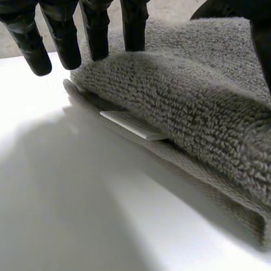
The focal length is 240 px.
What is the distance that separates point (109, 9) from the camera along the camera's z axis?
617mm

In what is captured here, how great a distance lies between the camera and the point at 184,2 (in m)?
0.706

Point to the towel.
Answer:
(202, 111)

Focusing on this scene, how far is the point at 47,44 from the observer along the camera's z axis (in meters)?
0.583

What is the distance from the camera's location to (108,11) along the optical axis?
0.619 metres

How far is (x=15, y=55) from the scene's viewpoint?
565 mm

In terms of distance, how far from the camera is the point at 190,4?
71.7 cm

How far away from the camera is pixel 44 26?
0.568 m

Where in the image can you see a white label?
[133,124]
